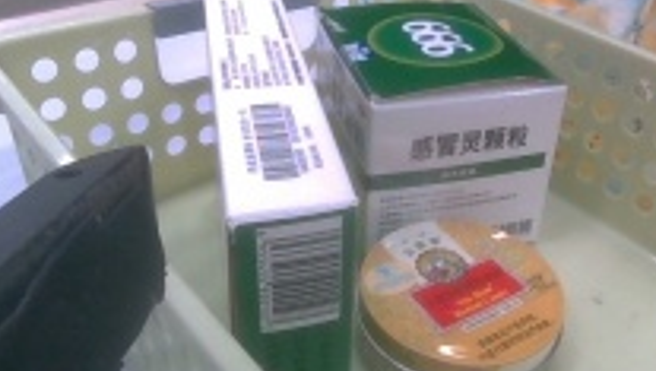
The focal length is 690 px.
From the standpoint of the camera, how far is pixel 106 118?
0.281m

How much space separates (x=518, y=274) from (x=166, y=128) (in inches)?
6.20

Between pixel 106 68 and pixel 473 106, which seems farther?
pixel 106 68

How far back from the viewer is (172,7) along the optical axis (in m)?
0.279

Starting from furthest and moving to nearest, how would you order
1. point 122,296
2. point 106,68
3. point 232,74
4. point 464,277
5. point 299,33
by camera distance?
point 299,33, point 106,68, point 464,277, point 232,74, point 122,296

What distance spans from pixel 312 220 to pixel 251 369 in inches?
1.38

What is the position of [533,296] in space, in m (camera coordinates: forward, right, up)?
(0.229, 0.070, -0.037)

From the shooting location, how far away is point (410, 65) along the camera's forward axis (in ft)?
0.813

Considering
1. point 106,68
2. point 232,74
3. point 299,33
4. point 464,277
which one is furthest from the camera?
point 299,33

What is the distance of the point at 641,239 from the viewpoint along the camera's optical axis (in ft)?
0.929

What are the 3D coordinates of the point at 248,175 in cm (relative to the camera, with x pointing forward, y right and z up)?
(16.3, -1.8, 0.2)

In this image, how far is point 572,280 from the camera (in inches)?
10.61

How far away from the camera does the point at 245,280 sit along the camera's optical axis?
15.9cm

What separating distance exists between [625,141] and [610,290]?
62mm

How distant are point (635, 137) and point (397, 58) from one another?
106mm

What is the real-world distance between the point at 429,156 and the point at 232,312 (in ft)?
0.343

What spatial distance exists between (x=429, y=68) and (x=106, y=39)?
12.3 cm

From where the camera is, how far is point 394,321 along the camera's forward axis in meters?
0.220

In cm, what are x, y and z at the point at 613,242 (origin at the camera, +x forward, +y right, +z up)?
(28.8, 12.4, -2.5)

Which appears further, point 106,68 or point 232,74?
point 106,68

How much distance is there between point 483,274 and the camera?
0.781ft

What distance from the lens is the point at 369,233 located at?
25.9cm

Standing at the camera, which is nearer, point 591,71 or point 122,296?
point 122,296
